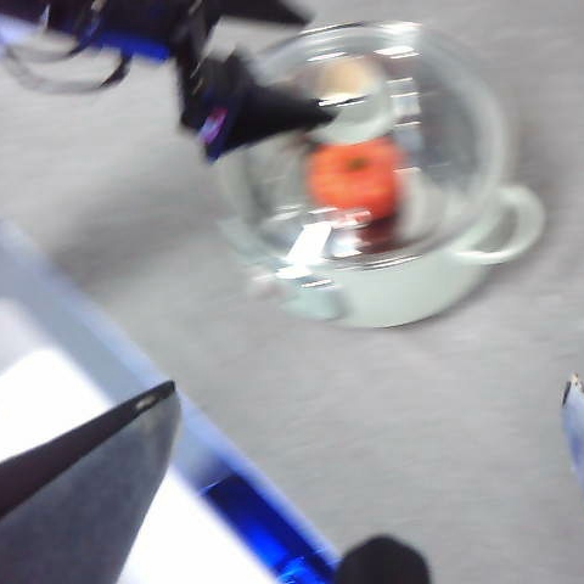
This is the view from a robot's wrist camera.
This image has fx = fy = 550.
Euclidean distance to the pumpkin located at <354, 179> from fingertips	345 mm
